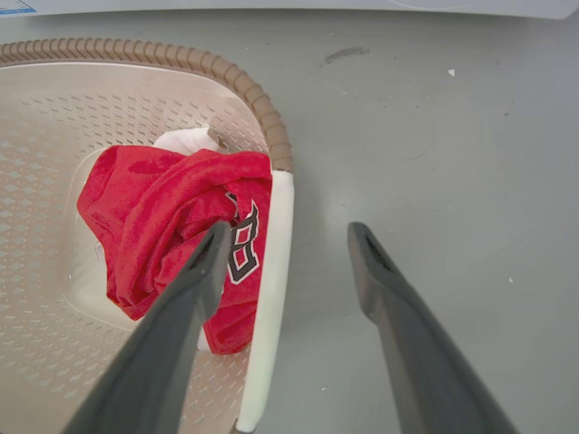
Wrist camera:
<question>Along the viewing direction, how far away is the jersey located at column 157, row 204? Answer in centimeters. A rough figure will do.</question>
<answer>About 20 cm</answer>
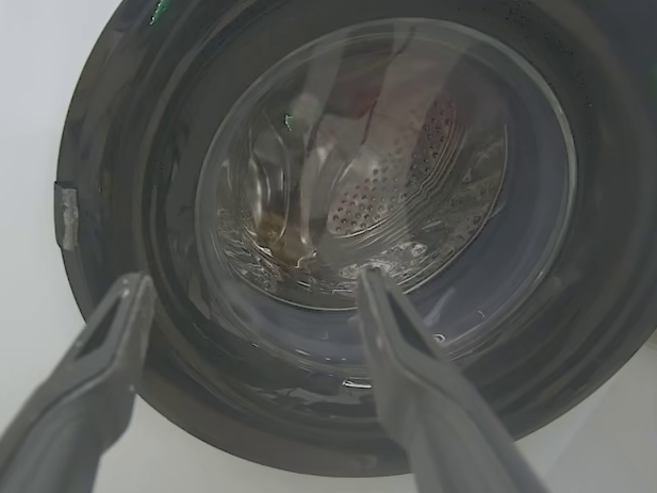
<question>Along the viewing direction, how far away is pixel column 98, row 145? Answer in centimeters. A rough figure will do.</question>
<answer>About 34 cm</answer>
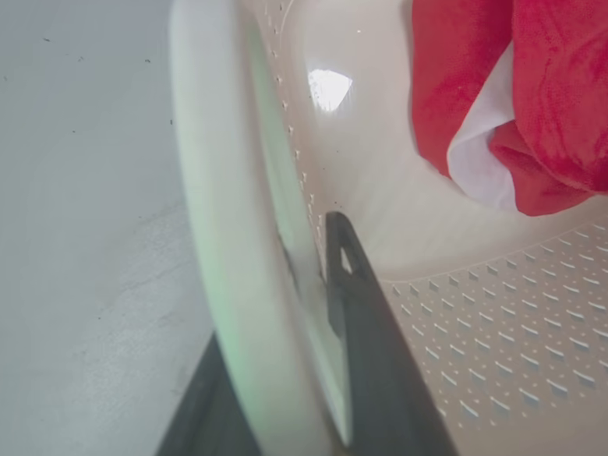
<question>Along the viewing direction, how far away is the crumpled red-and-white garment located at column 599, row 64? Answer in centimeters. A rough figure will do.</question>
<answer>About 16 cm</answer>
